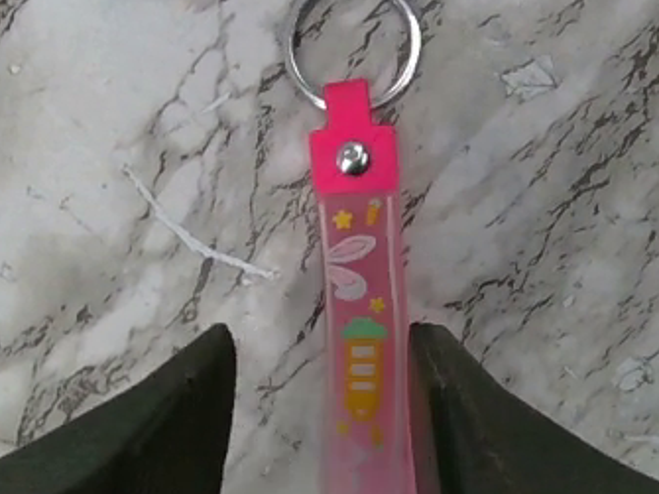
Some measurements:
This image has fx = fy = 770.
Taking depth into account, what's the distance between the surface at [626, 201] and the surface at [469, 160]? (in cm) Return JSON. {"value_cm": 3.5}
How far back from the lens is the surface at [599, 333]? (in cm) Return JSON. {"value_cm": 16.8}
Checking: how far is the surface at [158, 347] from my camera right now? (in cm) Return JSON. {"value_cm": 18.4}
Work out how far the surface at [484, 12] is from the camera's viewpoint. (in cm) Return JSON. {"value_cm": 16.5}
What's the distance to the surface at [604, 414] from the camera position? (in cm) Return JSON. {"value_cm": 16.9}
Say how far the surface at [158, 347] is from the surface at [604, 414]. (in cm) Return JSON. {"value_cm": 10.4}
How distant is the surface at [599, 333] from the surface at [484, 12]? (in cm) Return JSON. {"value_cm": 7.4}
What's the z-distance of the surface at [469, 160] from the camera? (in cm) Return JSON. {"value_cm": 16.8}
